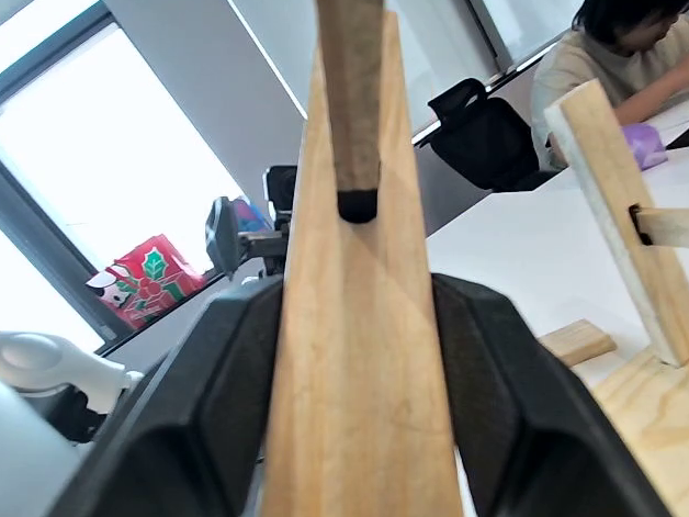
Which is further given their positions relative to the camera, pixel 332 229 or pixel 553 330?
pixel 553 330

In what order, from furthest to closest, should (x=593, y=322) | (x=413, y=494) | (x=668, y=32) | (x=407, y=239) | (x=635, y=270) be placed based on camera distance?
(x=668, y=32) → (x=593, y=322) → (x=635, y=270) → (x=407, y=239) → (x=413, y=494)

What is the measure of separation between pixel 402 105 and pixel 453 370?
0.299 ft

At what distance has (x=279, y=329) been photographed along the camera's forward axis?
8.4 cm

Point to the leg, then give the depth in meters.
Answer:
(361, 356), 0.078 meters

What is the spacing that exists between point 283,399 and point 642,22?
3.833ft

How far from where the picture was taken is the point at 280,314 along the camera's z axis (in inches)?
3.36

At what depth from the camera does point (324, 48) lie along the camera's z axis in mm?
60

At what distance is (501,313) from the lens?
0.222 feet

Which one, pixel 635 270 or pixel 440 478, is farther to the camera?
pixel 635 270

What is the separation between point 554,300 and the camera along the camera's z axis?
413 mm

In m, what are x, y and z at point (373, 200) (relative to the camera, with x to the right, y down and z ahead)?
(0.008, -0.016, 0.091)

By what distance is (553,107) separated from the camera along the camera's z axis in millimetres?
219

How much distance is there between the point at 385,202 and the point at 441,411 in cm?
5.6

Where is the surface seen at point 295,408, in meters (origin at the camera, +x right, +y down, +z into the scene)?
(-0.011, 0.034, 0.073)

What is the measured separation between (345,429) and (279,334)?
28 mm

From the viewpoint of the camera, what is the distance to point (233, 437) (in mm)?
62

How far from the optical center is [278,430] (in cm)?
7.2
